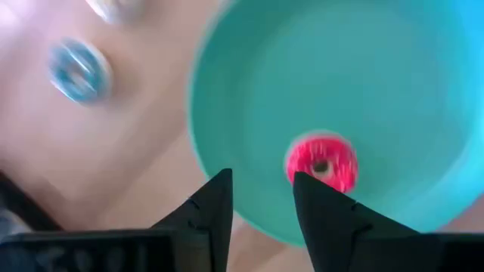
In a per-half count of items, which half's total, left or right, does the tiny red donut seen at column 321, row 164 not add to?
Left.
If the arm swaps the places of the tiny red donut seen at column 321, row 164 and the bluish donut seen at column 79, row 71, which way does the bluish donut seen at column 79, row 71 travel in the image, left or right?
Right.
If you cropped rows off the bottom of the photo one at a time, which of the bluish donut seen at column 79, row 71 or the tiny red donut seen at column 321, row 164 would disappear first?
The tiny red donut.
